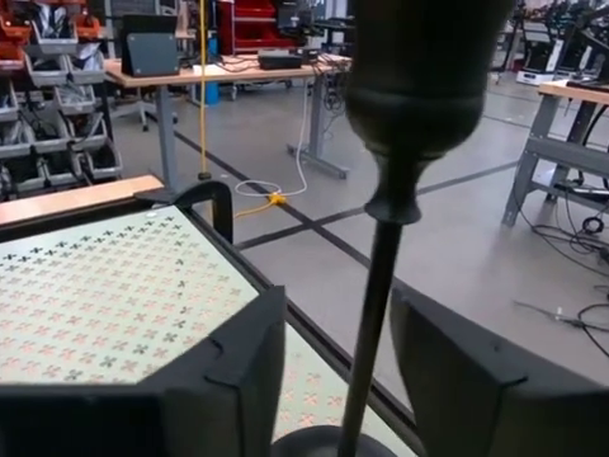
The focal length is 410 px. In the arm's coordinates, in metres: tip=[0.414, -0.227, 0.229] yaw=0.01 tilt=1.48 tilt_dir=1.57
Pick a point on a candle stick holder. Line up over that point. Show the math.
Candle stick holder: at (377, 286)
Where the gripper would land: below the image
Error right in the image: about 0.007 m
Error up in the image: about -0.013 m (measured parallel to the ground, though from here the point appears above the landing spot)
Image right, in the arm's axes = (cos(yaw), sin(yaw)) = (cos(0.01), sin(0.01)) = (1.000, 0.010)
Image up, in the arm's axes = (-sin(yaw), cos(yaw)) = (-0.010, 1.000)
Move = error right * image right + error up * image up = 0.007 * (1.000, 0.010) + (-0.013) * (-0.010, 1.000) = (0.007, -0.013) m
Goal = tip + move = (0.414, -0.227) + (0.007, -0.013) = (0.421, -0.240) m
Length of the move = sqrt(0.007^2 + (-0.013)^2) = 0.015 m
Lined up already (within 0.02 m)? 0.015 < 0.02, so yes
